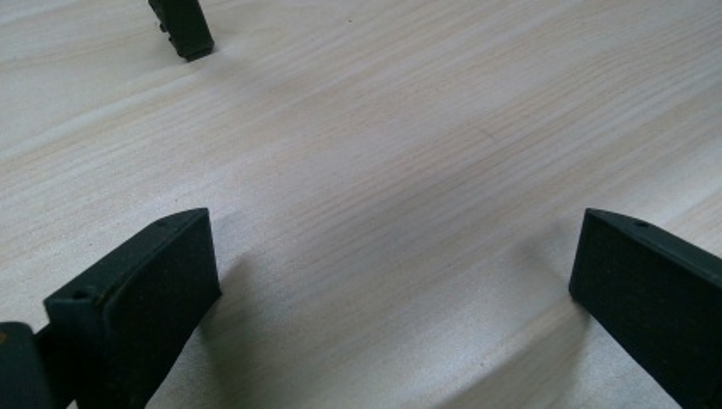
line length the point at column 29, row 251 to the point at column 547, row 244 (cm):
14.6
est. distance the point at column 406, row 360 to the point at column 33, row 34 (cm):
17.6
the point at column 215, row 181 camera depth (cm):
11.3
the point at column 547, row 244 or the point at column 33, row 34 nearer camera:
point at column 547, row 244
